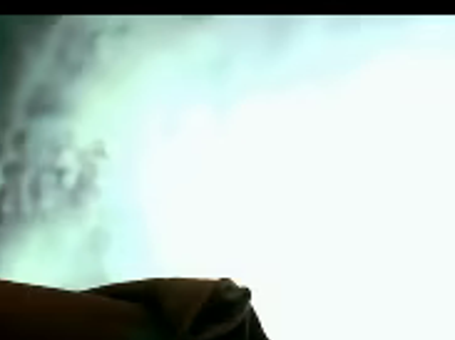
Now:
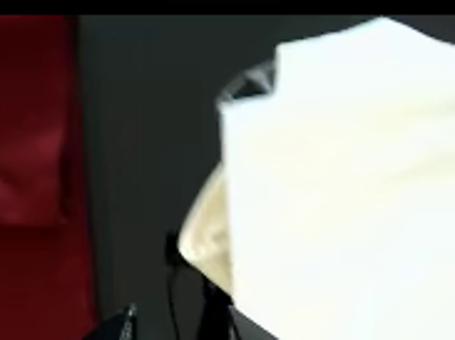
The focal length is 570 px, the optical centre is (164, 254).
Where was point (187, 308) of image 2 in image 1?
out of view
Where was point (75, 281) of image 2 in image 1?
out of view
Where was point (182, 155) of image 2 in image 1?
out of view
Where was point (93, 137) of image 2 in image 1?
out of view
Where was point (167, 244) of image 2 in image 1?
out of view
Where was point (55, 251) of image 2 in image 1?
out of view
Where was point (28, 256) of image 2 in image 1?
out of view
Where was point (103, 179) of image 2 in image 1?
out of view
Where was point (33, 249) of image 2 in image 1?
out of view
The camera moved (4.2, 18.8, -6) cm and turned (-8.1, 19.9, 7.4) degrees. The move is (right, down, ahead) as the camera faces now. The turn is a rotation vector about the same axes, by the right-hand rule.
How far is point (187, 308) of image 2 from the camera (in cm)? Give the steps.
Same point in image 1: out of view, so can't triangulate
Depth: about 41.8 cm
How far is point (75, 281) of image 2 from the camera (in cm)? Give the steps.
Same point in image 1: out of view, so can't triangulate
Depth: about 41.6 cm
